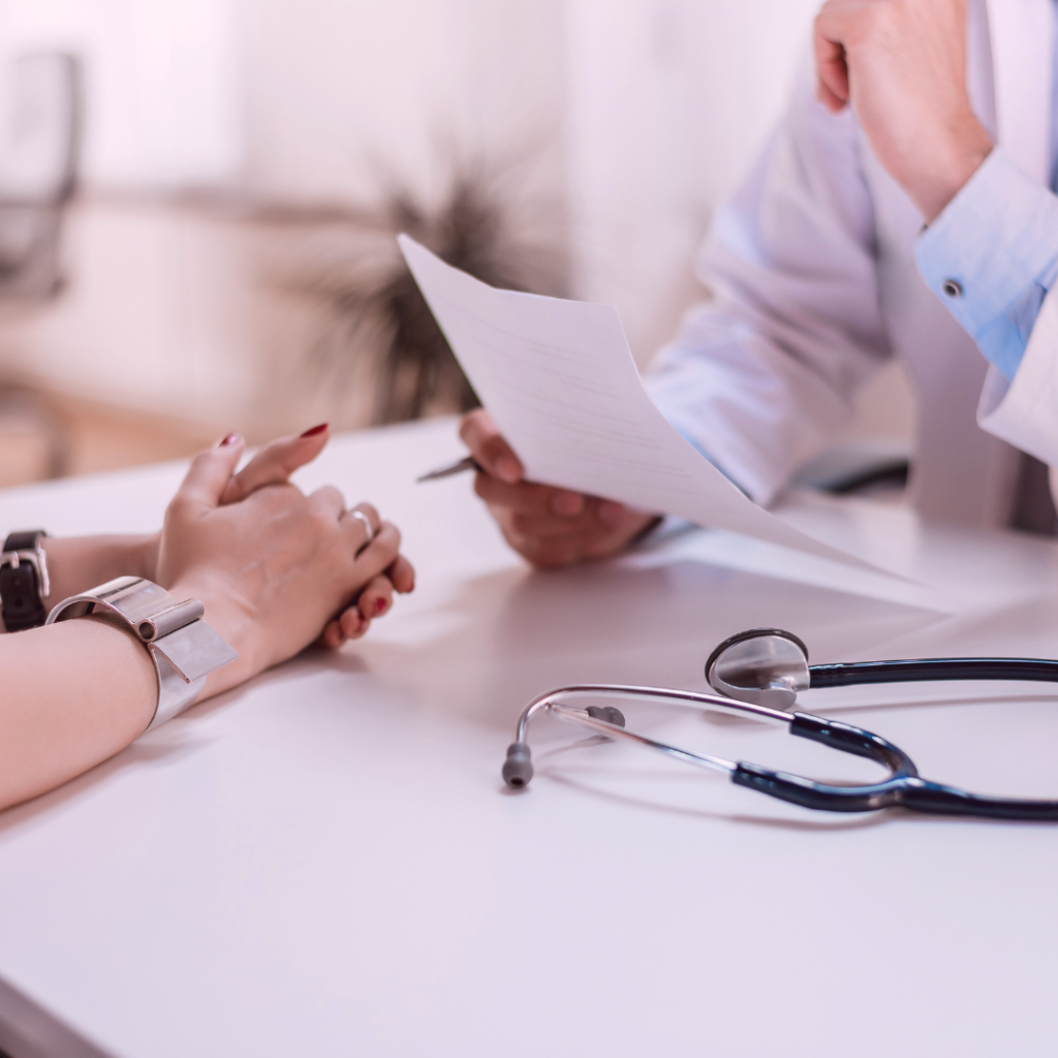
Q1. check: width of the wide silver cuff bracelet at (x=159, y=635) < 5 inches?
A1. Yes.

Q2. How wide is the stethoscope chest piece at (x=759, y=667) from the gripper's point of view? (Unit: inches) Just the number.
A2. 1.7

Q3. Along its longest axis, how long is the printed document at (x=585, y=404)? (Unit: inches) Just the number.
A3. 10.6

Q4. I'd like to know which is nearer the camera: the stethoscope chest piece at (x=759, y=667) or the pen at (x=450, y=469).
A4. stethoscope chest piece

